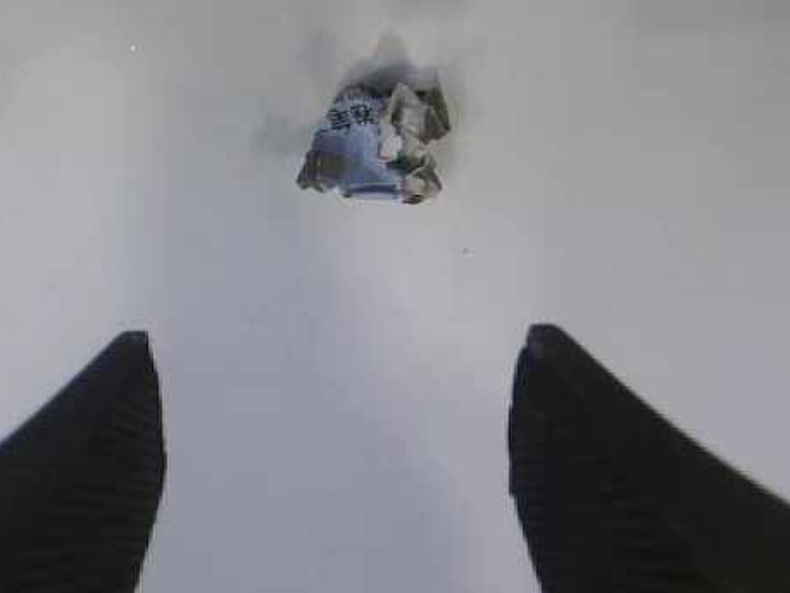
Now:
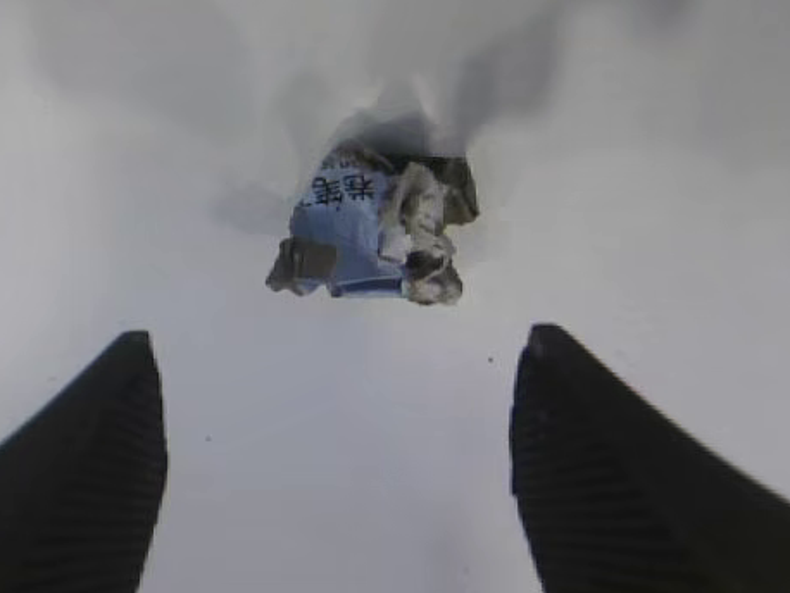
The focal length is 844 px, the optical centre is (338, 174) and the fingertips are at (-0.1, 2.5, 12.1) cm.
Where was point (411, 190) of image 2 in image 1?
[399, 103]
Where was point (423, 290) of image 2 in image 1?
[411, 183]
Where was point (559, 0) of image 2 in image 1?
out of view
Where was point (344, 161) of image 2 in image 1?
[351, 94]
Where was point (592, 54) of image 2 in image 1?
out of view
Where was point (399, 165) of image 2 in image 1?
[390, 90]
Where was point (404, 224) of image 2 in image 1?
[395, 128]
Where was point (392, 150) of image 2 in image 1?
[386, 88]
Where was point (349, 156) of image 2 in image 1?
[354, 89]
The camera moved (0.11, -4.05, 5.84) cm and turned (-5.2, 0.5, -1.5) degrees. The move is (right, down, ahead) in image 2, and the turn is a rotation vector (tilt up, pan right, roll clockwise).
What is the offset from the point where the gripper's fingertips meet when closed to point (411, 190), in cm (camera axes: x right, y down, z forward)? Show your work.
Match in image 1: (399, 103)
Lens distortion: small
With the camera's turn undone = (399, 103) rotated by (5.2, -0.5, 1.5) degrees = (395, 27)
Parallax in y = 27 - 190 = -163 px
Pixels from centre = 27 - 174 = -147 px
Depth = (focal length × move down - pixels from centre × move ahead) / parallax = (844 × (-4.05) - (-147) × 5.84) / (-163) = (-3418.2 - (-858.48)) / (-163) = -2559.72 / (-163) = 15.7 cm
Right of the camera = (x - centre x) × depth / focal length = (411 - 338) × 15.7 / 844 = 1.4 cm
Down from the camera = (y - centre y) × depth / focal length = (190 - 174) × 15.7 / 844 = 0.3 cm
Offset = (right, down, depth) - fingertips = (1.4, 0.3, 15.7) - (-0.1, 2.5, 12.1) = (1.5, -2.2, 3.6) cm
Between the fingers? no
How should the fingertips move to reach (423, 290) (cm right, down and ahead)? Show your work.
Match in image 1: (411, 183)
Lens distortion: small
With the camera's turn undone = (411, 183) rotated by (5.2, -0.5, 1.5) degrees = (405, 108)
Parallax in y = 108 - 290 = -182 px
Pixels from centre = 108 - 174 = -66 px
Depth = (focal length × move down - pixels from centre × move ahead) / parallax = (844 × (-4.05) - (-66) × 5.84) / (-182) = (-3418.2 - (-385.44)) / (-182) = -3032.76 / (-182) = 16.7 cm
Right of the camera = (x - centre x) × depth / focal length = (423 - 338) × 16.7 / 844 = 1.7 cm
Down from the camera = (y - centre y) × depth / focal length = (290 - 174) × 16.7 / 844 = 2.3 cm
Offset = (right, down, depth) - fingertips = (1.7, 2.3, 16.7) - (-0.1, 2.5, 12.1) = (1.8, -0.2, 4.6) cm
Between the fingers? no
